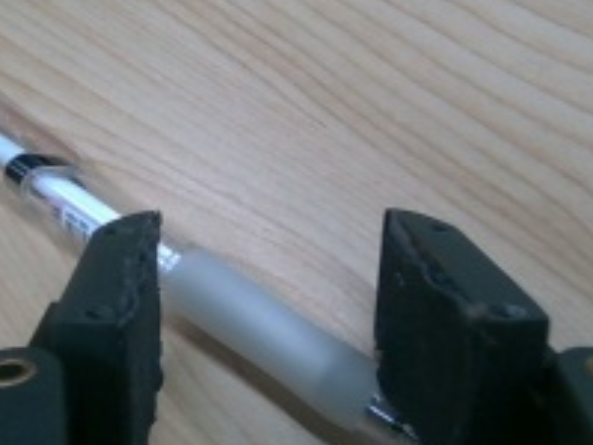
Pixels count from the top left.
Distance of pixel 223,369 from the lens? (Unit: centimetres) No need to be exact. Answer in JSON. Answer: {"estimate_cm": 11}
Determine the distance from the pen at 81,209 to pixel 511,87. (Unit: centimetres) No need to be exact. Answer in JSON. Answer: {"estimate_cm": 9}
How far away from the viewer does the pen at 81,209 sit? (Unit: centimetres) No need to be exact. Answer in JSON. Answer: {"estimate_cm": 12}
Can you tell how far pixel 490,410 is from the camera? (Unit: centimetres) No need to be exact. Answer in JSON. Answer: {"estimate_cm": 7}
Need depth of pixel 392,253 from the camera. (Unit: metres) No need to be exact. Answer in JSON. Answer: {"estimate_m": 0.09}
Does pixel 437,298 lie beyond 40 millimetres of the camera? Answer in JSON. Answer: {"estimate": true}
